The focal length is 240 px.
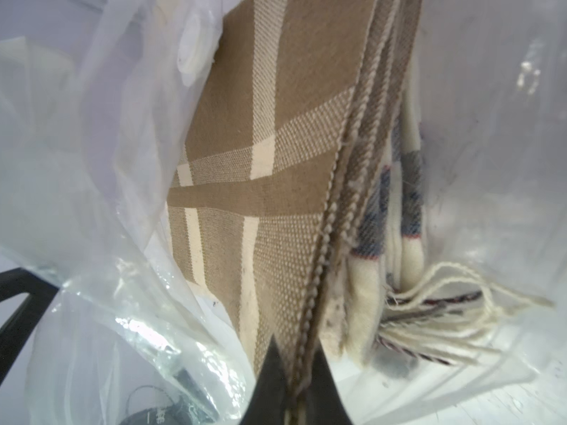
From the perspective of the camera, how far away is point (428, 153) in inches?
6.21

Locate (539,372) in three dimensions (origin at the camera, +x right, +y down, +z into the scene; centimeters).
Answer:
(14.1, 8.2, 12.7)

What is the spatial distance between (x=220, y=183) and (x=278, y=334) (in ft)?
0.406

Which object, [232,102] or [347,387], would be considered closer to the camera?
[232,102]

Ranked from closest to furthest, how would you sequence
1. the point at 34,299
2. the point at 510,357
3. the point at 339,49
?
the point at 339,49 → the point at 510,357 → the point at 34,299

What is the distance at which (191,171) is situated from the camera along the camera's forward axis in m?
0.229

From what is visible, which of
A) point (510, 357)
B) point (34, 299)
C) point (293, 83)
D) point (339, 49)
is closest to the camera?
point (339, 49)

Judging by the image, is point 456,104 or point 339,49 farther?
point 456,104

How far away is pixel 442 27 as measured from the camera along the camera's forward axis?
0.147m

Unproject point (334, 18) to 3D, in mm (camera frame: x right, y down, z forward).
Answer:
(20, -70, 91)

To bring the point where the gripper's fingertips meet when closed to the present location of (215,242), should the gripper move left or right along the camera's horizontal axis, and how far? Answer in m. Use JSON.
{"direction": "left", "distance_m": 0.058}

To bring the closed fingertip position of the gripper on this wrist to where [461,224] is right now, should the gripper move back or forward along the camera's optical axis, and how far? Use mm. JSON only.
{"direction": "forward", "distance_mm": 52}

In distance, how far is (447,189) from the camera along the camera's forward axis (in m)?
0.152

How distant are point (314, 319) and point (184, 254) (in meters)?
0.211

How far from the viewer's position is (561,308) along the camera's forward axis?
119 mm

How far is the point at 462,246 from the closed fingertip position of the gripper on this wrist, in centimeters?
12.6

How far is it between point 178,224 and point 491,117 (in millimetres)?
275

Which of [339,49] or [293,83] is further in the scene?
[293,83]

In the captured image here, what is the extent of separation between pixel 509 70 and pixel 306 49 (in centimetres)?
11.8

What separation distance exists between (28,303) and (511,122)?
1.011 ft

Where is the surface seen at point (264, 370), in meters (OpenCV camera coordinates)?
(-0.006, 0.045, 0.074)

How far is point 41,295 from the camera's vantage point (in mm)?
164

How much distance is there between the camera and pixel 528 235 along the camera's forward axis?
0.126 metres

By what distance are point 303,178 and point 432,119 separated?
117mm

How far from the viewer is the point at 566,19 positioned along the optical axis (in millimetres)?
110

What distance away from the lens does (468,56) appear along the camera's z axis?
0.139m

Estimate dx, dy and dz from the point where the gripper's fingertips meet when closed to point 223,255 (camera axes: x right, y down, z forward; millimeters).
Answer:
(-49, -19, 85)
